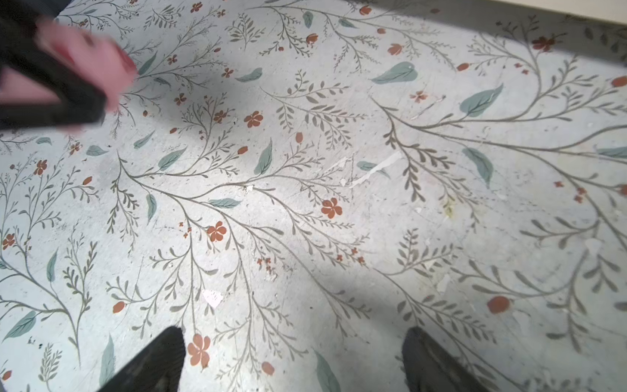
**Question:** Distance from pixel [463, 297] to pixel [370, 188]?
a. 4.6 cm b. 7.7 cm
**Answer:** b. 7.7 cm

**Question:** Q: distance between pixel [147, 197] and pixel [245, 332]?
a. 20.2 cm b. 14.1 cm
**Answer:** b. 14.1 cm

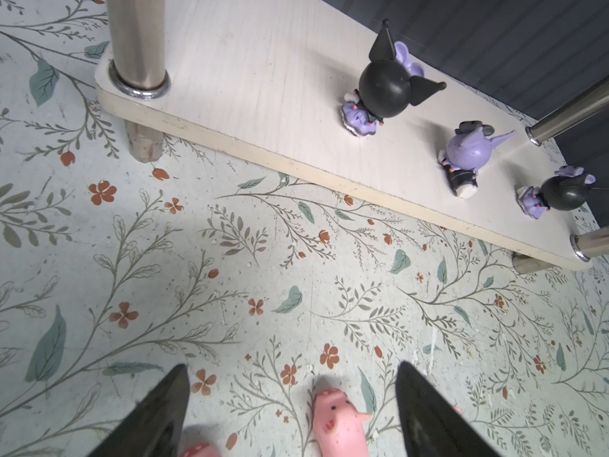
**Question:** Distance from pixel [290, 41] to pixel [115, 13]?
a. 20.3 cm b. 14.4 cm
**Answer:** b. 14.4 cm

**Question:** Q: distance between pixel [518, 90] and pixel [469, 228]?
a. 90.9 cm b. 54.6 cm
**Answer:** b. 54.6 cm

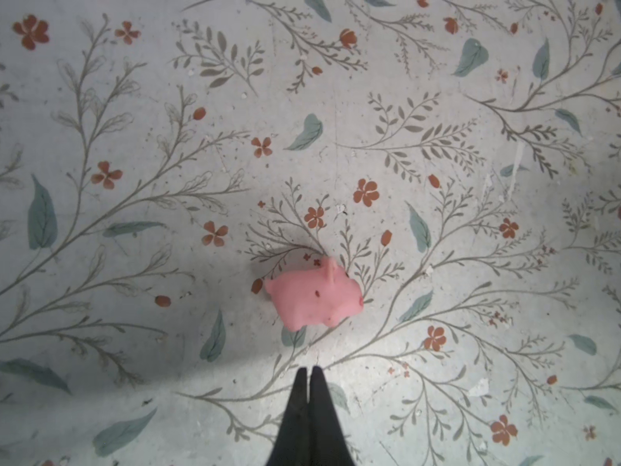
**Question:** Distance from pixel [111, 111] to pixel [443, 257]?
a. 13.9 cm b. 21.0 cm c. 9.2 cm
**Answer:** b. 21.0 cm

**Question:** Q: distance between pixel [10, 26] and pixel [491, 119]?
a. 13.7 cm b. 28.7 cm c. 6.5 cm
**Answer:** b. 28.7 cm

